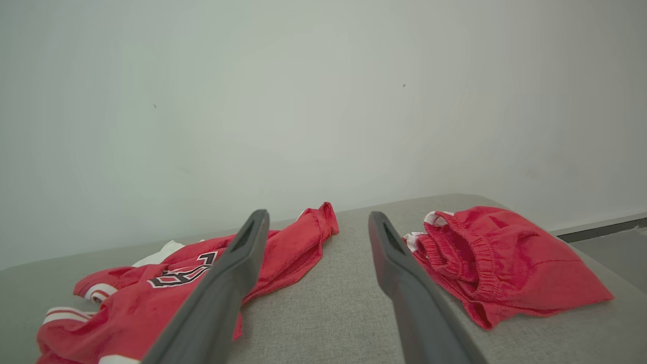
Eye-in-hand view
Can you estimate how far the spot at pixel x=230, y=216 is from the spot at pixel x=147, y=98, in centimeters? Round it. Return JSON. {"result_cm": 32}
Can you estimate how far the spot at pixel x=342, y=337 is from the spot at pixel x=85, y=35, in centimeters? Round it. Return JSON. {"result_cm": 72}
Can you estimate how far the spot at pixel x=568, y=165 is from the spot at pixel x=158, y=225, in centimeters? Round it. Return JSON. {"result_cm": 108}
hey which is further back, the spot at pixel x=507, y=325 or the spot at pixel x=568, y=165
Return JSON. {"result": "spot at pixel x=568, y=165"}
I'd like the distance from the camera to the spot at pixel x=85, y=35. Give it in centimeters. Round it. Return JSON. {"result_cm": 49}
